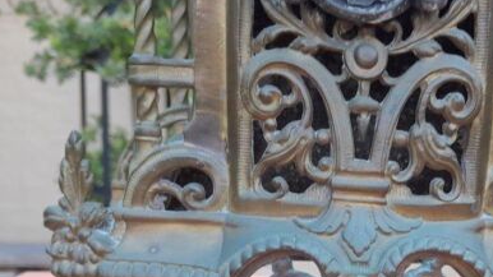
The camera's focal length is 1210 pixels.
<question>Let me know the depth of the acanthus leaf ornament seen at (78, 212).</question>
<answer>About 0.523 m.</answer>
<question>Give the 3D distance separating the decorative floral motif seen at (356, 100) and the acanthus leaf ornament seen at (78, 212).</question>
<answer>About 0.129 m.</answer>
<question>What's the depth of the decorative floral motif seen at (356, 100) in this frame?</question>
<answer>About 0.518 m.</answer>
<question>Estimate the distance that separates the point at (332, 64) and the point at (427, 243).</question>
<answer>About 0.093 m.</answer>
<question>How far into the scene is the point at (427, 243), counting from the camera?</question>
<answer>About 0.502 m.</answer>
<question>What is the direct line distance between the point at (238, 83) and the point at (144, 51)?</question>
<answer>About 0.042 m.</answer>
